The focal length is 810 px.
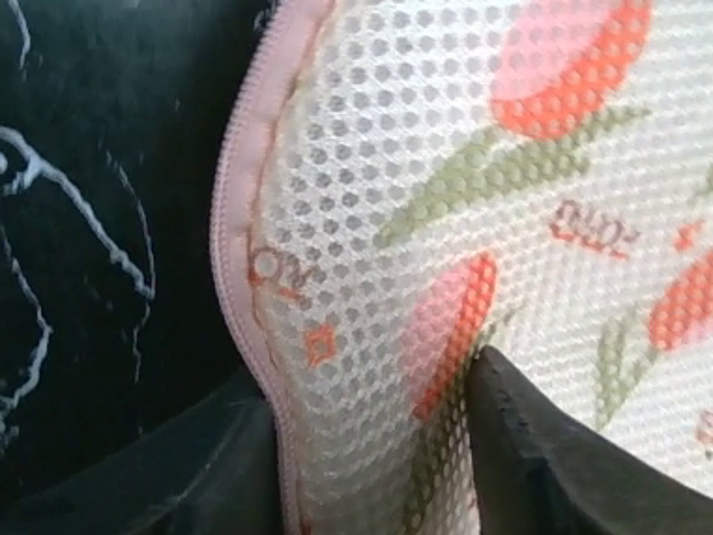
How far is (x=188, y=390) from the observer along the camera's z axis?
0.506 ft

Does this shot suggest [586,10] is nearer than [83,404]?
Yes

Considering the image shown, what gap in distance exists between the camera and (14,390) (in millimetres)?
142

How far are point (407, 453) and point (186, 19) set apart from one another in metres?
0.081

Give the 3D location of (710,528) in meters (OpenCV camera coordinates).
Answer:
(0.030, 0.022, 0.067)

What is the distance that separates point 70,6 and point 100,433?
2.93 inches

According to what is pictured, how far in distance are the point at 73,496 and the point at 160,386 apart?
7.3 cm

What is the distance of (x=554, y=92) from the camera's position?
12.8cm

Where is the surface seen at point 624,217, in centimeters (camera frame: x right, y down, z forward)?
(4.9, -0.9, 14.5)

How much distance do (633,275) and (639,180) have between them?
0.063 feet

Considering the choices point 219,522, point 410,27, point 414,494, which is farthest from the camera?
point 414,494

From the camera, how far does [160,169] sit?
0.140m

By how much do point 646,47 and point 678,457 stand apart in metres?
0.086

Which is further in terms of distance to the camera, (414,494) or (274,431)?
(414,494)

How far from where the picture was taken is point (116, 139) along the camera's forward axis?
136 mm

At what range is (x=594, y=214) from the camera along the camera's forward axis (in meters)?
0.142

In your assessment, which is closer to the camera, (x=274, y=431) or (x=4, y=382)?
(x=274, y=431)

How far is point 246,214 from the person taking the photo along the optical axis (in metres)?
0.113

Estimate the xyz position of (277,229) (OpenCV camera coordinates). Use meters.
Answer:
(-0.011, -0.005, 0.115)

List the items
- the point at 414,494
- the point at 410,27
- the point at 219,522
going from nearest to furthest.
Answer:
the point at 219,522
the point at 410,27
the point at 414,494

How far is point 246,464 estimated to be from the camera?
95 mm

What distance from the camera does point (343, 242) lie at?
119mm

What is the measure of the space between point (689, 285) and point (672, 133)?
3.2 cm
